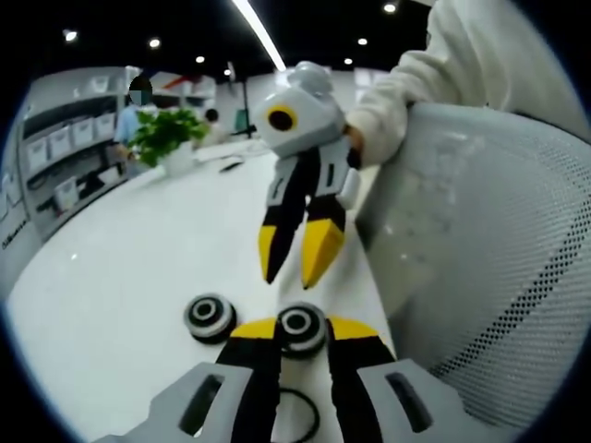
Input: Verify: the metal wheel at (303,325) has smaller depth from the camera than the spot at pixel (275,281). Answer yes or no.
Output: Yes
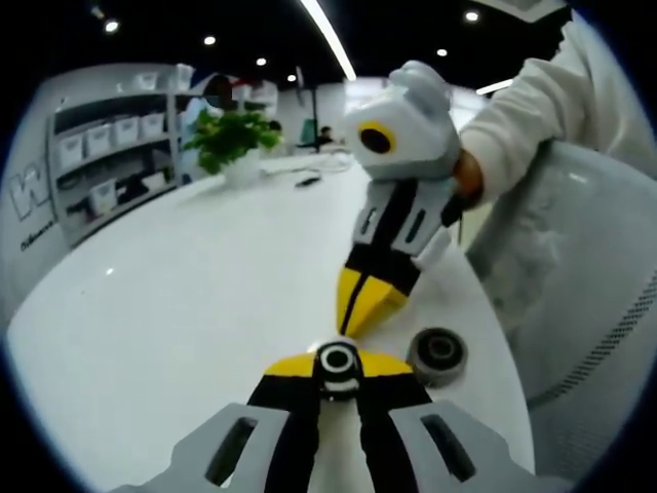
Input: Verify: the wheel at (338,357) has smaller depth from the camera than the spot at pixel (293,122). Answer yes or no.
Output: Yes
